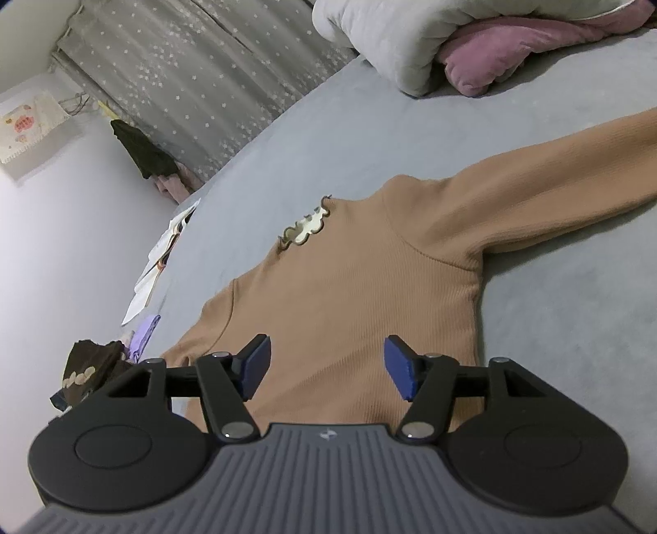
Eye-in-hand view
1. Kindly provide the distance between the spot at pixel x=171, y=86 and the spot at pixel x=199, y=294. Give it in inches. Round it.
93 in
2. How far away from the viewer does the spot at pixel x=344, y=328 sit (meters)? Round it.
0.24 m
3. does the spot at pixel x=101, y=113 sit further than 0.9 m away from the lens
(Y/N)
Y
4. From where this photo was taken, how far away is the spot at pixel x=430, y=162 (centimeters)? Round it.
32 cm
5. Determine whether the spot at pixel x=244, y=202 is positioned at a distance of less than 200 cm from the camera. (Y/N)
Y
